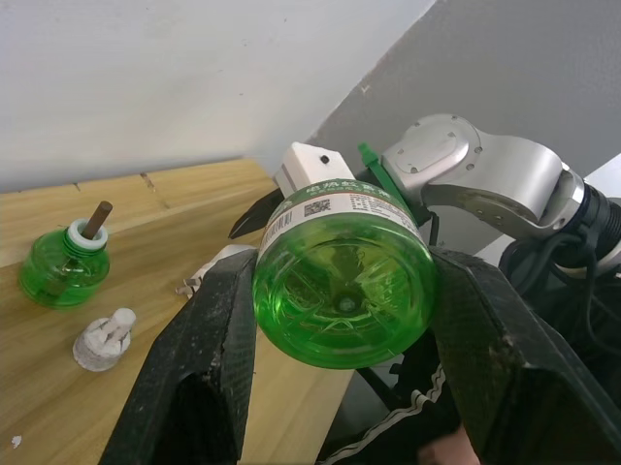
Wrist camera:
For this image, determine the depth of the green bottle @ column 344, row 282. Answer: 9.4 centimetres.
Quick one: how much further out is the surface at column 355, row 29 than the surface at column 84, row 17? Answer: 28.5 centimetres.
If I'm looking through this camera, how far away is the small whitish cap @ column 102, row 338? Answer: 22.9 centimetres.
Find how much deeper the surface at column 139, row 231 is than the surface at column 413, row 236 in this image. Answer: 23.3 centimetres.
Let me know the depth of the surface at column 588, row 239. Answer: 27.2 centimetres.
